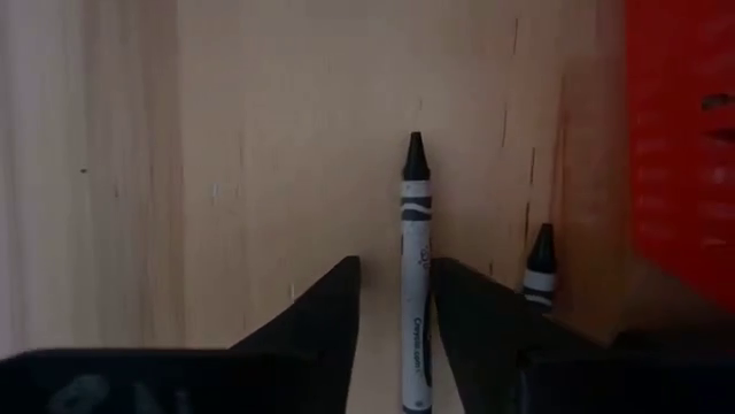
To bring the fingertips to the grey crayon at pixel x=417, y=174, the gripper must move 0.2 cm to the right, 3.1 cm up and 0.2 cm back.
